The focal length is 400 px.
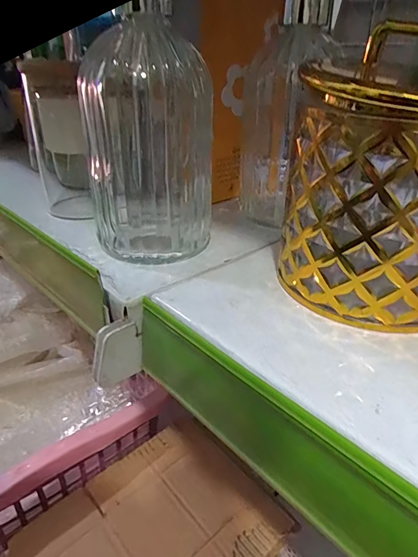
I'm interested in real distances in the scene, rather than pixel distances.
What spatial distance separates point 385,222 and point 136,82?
5.36 inches

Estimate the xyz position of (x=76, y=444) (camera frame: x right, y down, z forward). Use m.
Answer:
(-0.127, 0.159, 0.384)

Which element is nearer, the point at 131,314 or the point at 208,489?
the point at 131,314

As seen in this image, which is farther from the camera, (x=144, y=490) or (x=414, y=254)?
(x=144, y=490)

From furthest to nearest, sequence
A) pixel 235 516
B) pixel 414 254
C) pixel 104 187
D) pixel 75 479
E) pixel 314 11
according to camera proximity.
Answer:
1. pixel 75 479
2. pixel 235 516
3. pixel 314 11
4. pixel 104 187
5. pixel 414 254

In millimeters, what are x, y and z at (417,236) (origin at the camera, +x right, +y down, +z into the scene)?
(86, -17, 166)

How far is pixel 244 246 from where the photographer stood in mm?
277

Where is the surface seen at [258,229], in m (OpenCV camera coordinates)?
(0.036, -0.036, 0.296)

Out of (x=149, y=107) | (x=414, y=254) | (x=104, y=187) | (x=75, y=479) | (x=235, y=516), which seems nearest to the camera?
(x=414, y=254)

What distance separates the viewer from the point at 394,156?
15.6 cm

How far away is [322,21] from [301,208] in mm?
152

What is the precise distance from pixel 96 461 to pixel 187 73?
0.401 m

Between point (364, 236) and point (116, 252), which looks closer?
point (364, 236)

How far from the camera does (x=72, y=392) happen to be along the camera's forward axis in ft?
1.811

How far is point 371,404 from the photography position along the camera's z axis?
0.494 ft

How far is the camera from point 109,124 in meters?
0.207

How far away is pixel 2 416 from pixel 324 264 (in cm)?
48.5

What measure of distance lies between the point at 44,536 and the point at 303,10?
18.48 inches

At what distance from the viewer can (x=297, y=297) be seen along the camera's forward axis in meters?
0.210

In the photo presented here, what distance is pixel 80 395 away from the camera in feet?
1.812

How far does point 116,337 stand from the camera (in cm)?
20.8

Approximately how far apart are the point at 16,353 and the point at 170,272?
0.388m

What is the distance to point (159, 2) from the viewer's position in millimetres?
207
